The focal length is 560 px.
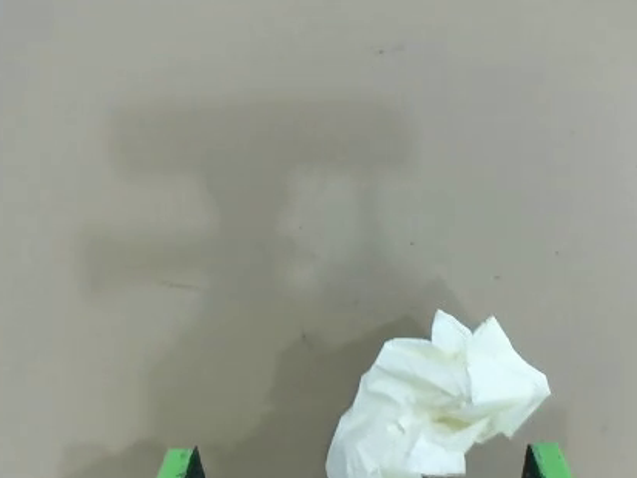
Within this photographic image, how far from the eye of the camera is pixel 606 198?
0.504 feet

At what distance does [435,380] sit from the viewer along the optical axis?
12.3 cm

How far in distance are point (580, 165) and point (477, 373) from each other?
0.256 feet

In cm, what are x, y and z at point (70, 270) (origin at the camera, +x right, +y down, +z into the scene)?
(-6.8, 0.7, 14.4)

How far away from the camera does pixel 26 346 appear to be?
14.4 centimetres

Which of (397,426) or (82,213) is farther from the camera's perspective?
(82,213)

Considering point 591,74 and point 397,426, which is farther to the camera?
point 591,74

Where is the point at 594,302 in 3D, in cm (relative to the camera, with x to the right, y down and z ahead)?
(8.3, 1.8, 15.4)

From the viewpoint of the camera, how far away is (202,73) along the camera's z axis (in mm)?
145

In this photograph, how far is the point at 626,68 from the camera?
0.153m

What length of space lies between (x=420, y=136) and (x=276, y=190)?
0.135ft

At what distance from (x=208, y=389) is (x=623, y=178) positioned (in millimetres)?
138

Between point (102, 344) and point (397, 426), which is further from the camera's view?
point (102, 344)

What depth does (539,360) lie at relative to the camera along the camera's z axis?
0.504 feet

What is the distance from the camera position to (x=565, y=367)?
0.154 m

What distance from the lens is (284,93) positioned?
0.481 feet

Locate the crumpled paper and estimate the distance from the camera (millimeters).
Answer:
(435, 441), 114 millimeters

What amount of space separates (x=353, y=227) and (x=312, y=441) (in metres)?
0.061
